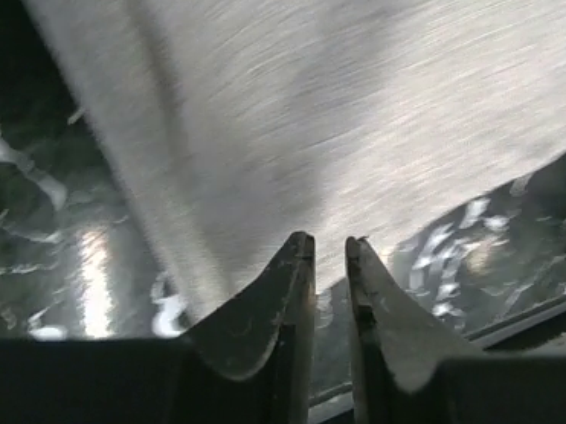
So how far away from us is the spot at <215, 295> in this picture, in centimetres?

18.9 centimetres.

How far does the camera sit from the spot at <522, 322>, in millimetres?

329 millimetres.

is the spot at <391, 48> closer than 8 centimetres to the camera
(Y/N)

N.

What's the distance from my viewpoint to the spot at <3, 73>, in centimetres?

12.0 centimetres.

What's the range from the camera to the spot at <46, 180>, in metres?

0.139 metres.

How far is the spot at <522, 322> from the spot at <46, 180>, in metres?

0.277 metres.

